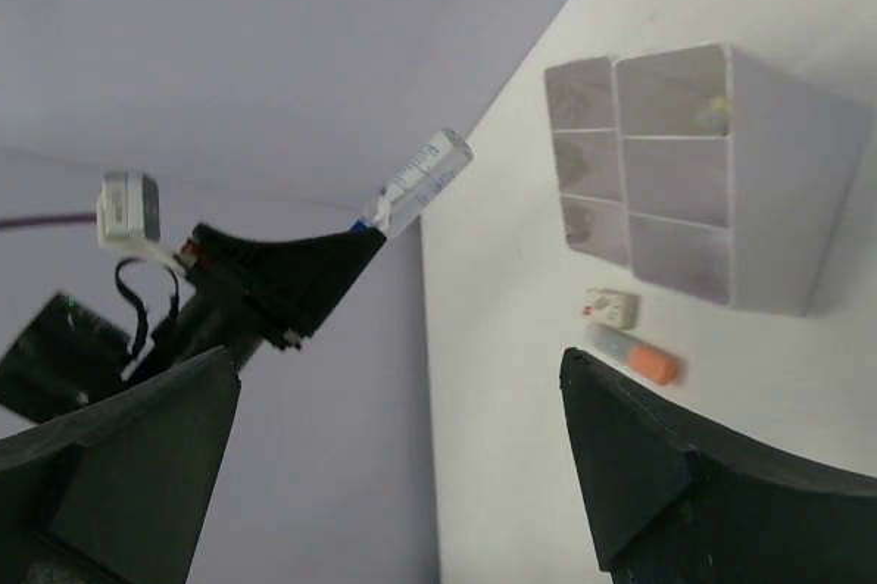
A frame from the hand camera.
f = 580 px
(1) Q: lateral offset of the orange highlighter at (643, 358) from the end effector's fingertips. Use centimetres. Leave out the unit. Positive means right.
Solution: 19.6
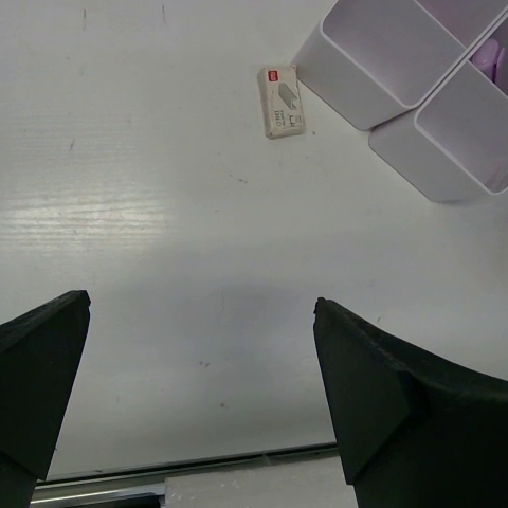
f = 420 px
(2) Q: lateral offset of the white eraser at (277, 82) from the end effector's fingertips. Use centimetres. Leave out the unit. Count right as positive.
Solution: 5.5
